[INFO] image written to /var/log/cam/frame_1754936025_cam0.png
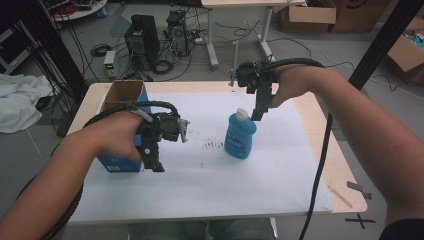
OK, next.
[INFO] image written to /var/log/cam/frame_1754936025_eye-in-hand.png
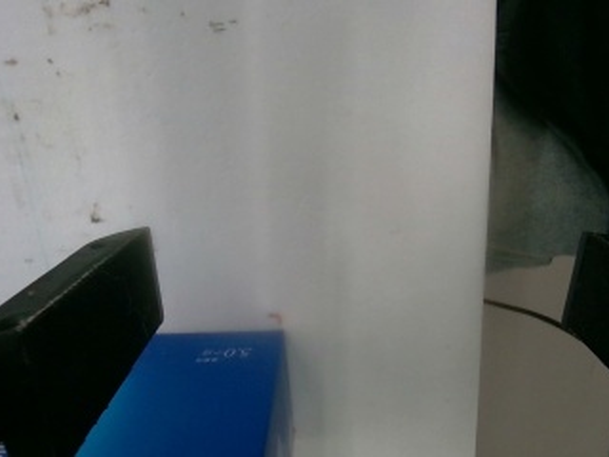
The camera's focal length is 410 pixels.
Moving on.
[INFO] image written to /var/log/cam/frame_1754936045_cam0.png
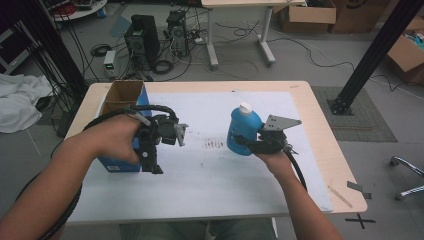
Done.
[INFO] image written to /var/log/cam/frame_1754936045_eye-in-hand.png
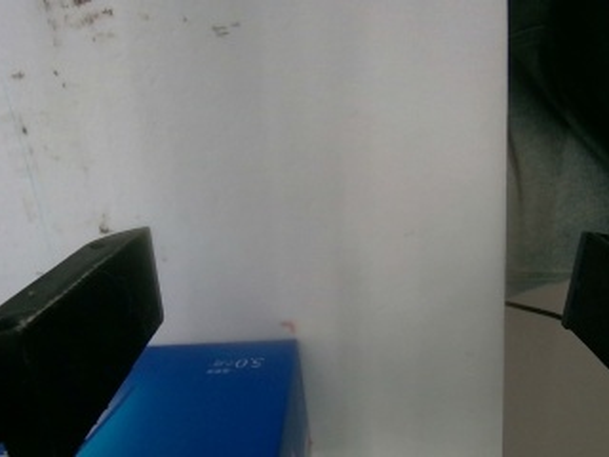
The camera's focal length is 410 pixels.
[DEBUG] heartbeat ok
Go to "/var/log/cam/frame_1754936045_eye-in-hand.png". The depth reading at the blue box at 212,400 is 22.8 cm.
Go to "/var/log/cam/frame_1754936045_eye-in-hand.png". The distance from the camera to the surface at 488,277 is 26.6 cm.
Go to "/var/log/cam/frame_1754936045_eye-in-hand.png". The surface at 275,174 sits 25.8 cm from the camera.
